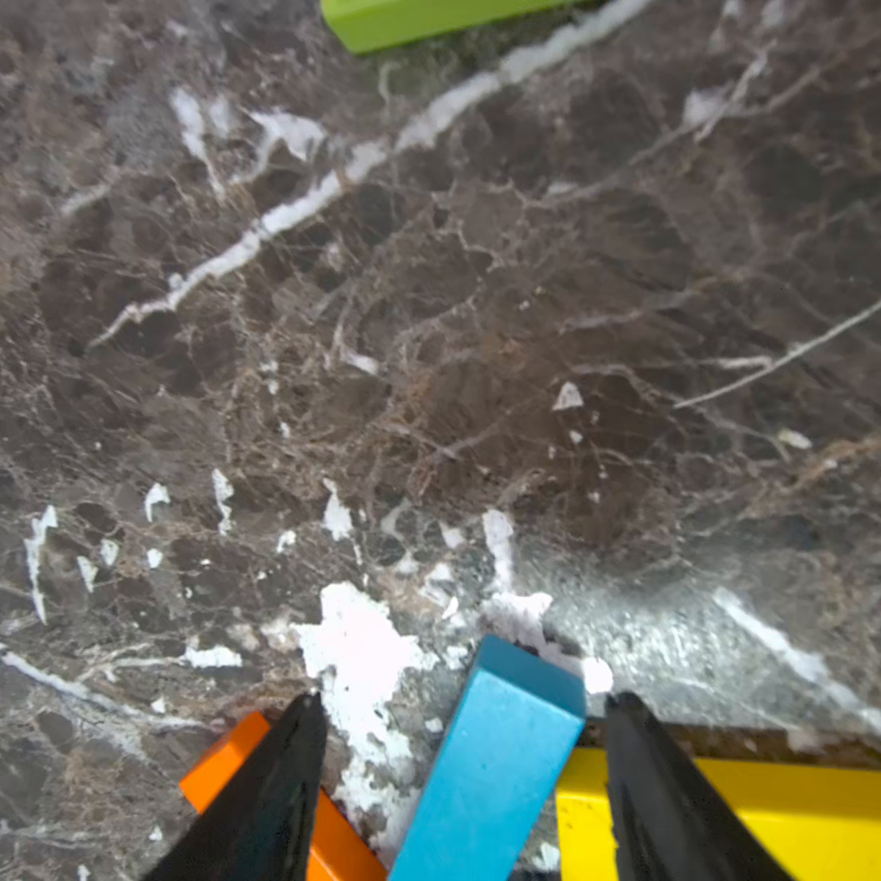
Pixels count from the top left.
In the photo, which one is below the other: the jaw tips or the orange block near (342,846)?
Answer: the orange block near (342,846)
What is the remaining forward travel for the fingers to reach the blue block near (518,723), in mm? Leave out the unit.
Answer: 17
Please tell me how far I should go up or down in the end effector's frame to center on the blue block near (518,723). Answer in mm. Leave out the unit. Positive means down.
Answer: +23
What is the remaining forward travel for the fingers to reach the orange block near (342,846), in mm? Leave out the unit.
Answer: 22
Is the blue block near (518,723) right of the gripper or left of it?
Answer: right
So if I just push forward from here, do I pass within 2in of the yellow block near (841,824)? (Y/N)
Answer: N
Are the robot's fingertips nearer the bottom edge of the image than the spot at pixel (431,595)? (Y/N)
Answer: Y
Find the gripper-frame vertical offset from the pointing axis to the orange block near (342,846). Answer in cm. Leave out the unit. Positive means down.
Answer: +8.6
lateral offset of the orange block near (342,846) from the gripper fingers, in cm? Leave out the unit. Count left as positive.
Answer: +3.8
